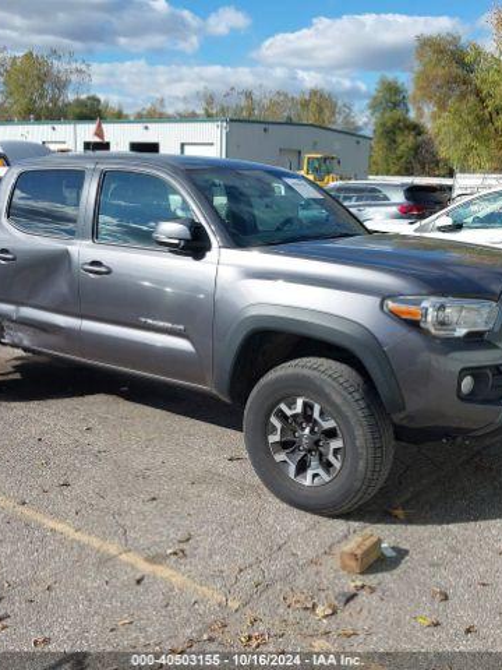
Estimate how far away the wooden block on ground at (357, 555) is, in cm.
344.9
